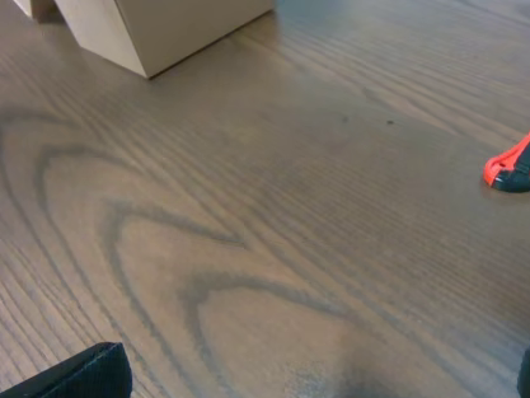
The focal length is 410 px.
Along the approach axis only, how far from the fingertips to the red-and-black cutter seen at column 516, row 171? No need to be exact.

20 centimeters.

